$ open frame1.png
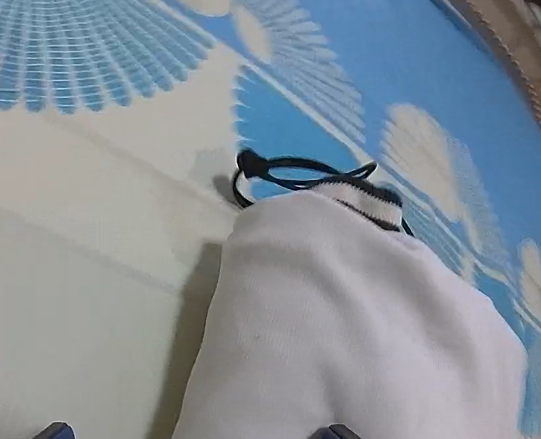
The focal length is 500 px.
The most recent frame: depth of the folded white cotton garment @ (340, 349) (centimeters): 16.5
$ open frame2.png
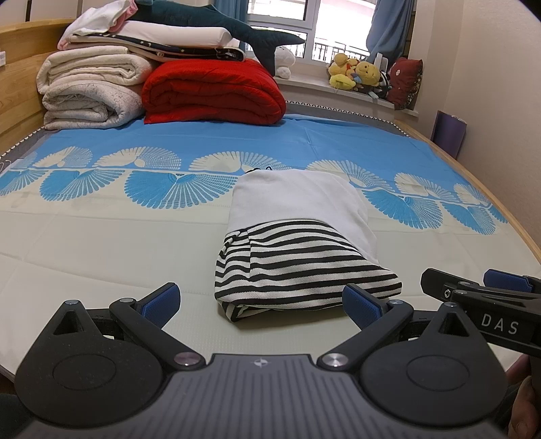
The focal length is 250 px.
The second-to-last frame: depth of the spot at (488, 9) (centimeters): 118.8
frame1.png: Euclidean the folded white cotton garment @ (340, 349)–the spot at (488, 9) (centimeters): 134.1
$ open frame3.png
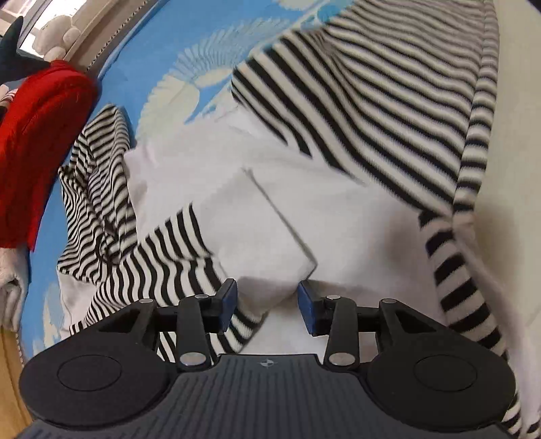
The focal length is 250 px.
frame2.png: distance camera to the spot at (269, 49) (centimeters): 92.5
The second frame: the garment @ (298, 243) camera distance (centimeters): 32.8
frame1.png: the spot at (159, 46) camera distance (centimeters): 29.0
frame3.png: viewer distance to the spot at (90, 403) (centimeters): 3.4
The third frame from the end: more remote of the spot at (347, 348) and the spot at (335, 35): spot at (335, 35)
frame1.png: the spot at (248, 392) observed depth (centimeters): 15.6
